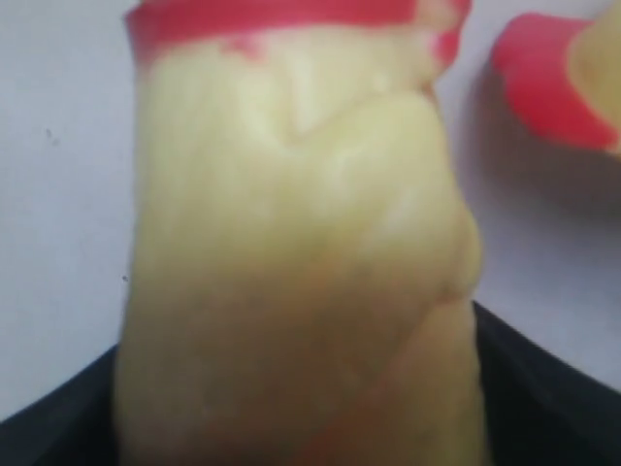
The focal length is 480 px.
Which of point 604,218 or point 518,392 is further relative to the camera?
point 604,218

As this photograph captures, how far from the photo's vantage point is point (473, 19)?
102mm

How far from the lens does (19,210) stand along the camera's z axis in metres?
0.134

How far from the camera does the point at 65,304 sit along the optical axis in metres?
0.140

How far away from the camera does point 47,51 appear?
0.115m

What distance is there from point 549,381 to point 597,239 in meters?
0.057

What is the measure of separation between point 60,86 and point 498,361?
117 millimetres

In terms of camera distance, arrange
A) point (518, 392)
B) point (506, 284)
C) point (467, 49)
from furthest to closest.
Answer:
point (506, 284) > point (467, 49) > point (518, 392)

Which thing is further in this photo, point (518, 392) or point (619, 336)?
point (619, 336)

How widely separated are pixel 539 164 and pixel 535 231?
0.061ft

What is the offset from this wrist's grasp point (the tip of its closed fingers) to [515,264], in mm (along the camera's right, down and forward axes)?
(53, -20, 8)

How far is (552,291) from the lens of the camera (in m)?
0.130

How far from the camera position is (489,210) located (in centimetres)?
12.2

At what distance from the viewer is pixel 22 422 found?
73 mm

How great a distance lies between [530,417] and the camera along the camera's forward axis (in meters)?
0.079

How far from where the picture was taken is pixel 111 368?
9.0 centimetres

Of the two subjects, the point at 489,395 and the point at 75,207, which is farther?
the point at 75,207

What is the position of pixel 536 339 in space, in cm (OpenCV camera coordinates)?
(6.4, 3.5, 13.6)

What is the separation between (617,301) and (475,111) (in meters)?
0.068

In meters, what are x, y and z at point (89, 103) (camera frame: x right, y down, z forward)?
(-0.054, -0.027, 0.120)

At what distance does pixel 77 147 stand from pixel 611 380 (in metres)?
0.161

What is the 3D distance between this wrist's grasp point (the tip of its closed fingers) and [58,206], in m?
0.079

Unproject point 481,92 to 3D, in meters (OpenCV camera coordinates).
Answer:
(0.039, -0.027, 0.108)

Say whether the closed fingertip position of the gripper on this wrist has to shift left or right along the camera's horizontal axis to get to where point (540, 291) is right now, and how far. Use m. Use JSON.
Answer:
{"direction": "right", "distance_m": 0.061}

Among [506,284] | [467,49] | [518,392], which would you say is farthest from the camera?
[506,284]
